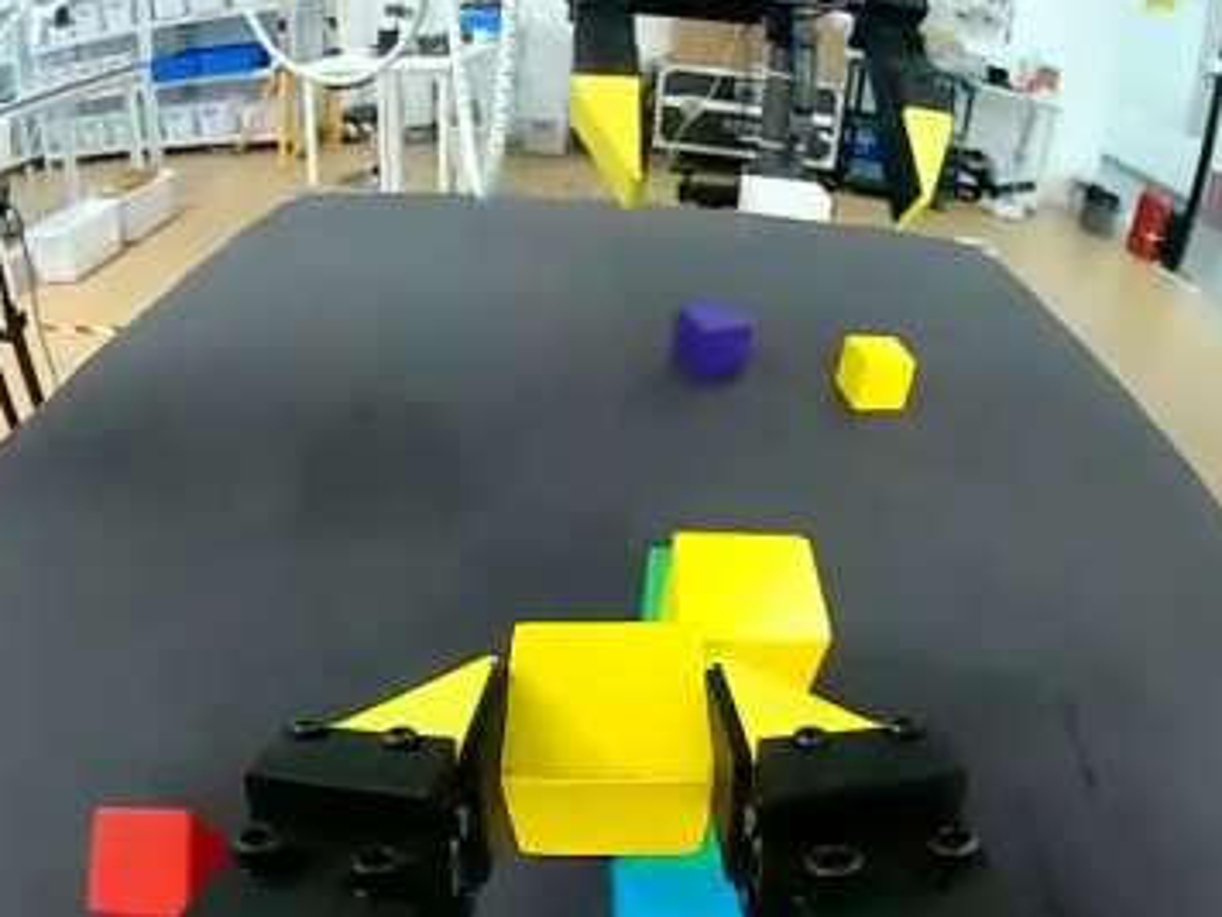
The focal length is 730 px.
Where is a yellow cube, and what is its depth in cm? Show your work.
Location: (743, 592)
Edge pixels: (663, 602), (828, 613)
Apparent span = sqrt((828 - 663)^2 + (613 - 602)^2) = 165 px
Physical span ≈ 3.3 cm
Depth = focal length * physical span / apparent span = 730 * 3.3 / 165 = 14.6 cm
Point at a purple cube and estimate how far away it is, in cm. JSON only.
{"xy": [715, 334], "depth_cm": 37.4}
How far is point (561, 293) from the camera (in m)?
0.46
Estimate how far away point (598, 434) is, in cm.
33.6
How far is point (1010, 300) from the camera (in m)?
0.53
